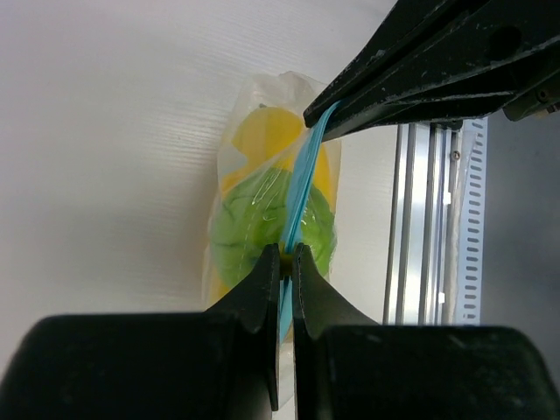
Prompt: Tell me if the spot at pixel (341, 116) is beyond 80mm from the camera.
Response: yes

Prompt: Tell me if the green ball-like fruit at (254, 223) is beyond 200mm from the camera.
Response: no

Prompt: Tell me if the spot at pixel (44, 169) is beyond 200mm from the camera.
Response: yes

Prompt: Tell me if the spot at pixel (314, 88) is beyond 190mm from the camera.
Response: yes

Prompt: Tell me if the spot at pixel (374, 133) is beyond 900mm from the camera.
Response: no

Prompt: Tell me if the spot at pixel (335, 55) is beyond 870mm from the camera.
Response: no

Prompt: In this image, which is closer: the spot at pixel (132, 262) or the spot at pixel (334, 275)?
Response: spot at pixel (132, 262)

Prompt: I want to know how far the spot at pixel (314, 88) is from the green ball-like fruit at (254, 223). I need it in mm. Just the number.
Response: 220

